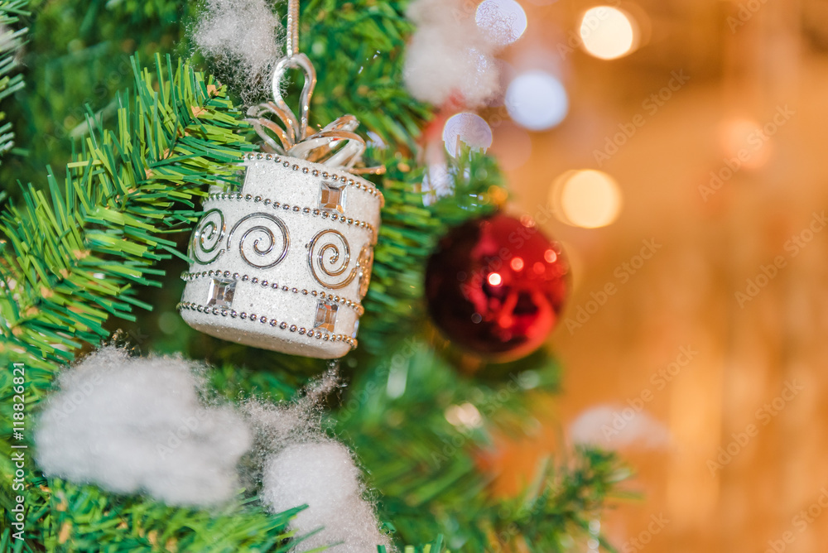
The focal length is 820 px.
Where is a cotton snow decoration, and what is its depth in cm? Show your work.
Position in the image: (141, 430)
Opposite edges: (46, 405), (240, 456)
Size in the image = √((240 − 46)² + (456 − 405)²) = 201 px
Physical size ≈ 5.3 cm
Depth = focal length × physical size / size in the image = 820 × 5.3 / 201 = 21.6 cm
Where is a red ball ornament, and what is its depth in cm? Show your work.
Position in the image: (497, 286)
Opposite edges: (492, 215), (503, 361)
Size in the image = √((503 − 492)² + (361 − 215)²) = 146 px
Physical size ≈ 5.2 cm
Depth = focal length × physical size / size in the image = 820 × 5.2 / 146 = 29.2 cm
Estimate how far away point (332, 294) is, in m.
0.232
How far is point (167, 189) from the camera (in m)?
0.219
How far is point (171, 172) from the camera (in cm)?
21.5
